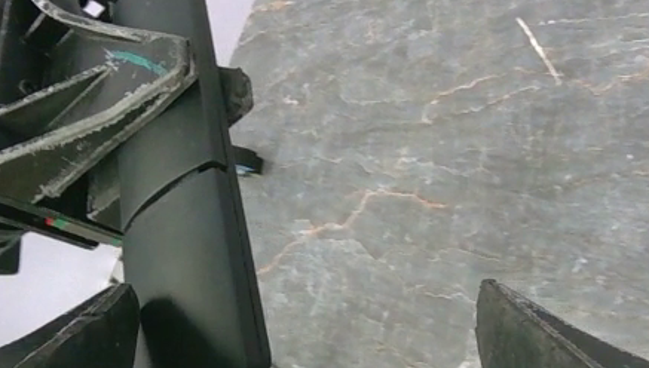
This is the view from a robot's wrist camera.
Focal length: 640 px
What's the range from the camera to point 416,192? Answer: 50.5cm
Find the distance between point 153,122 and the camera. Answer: 17.9cm
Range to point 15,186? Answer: 19.7cm
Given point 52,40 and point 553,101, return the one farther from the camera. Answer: Point 553,101
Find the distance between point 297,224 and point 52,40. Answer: 37.5cm
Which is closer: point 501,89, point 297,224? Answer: Point 501,89
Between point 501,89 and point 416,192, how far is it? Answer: 9.9cm
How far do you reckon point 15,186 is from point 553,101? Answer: 36.2cm
